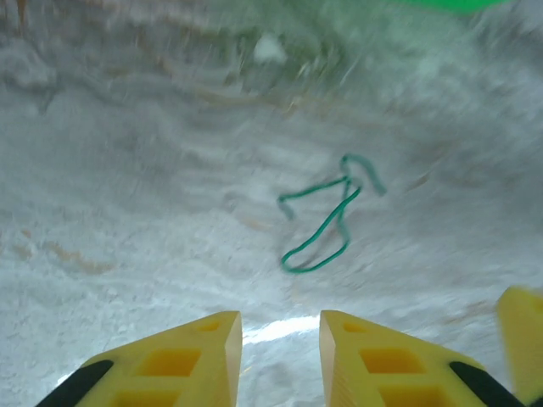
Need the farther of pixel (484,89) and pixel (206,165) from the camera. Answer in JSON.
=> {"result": "pixel (484,89)"}
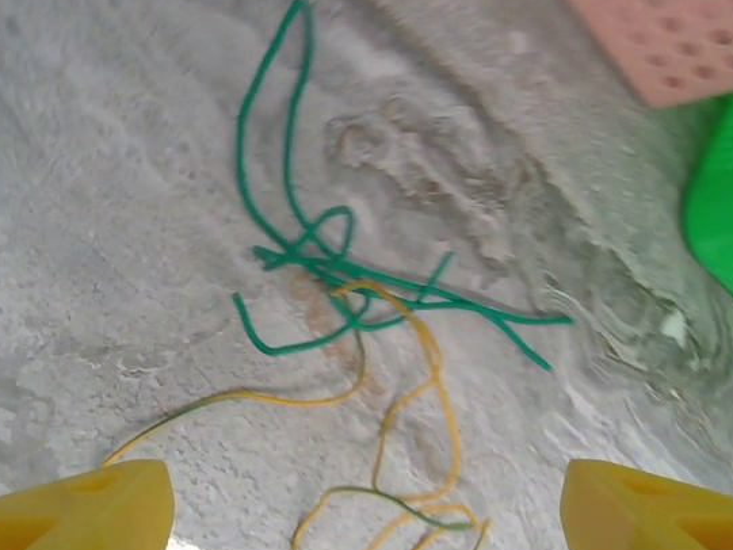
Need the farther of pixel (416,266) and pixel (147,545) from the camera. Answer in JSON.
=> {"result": "pixel (416,266)"}
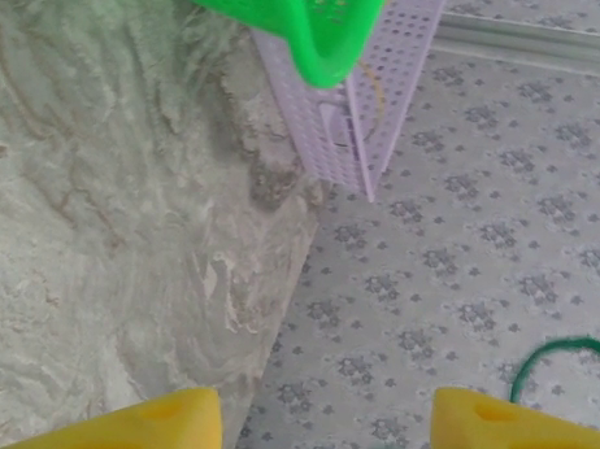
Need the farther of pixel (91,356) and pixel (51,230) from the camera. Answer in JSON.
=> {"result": "pixel (91,356)"}
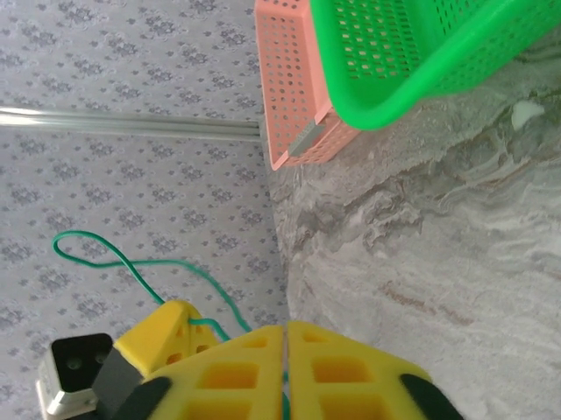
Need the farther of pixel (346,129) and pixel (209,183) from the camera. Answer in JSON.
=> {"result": "pixel (209,183)"}
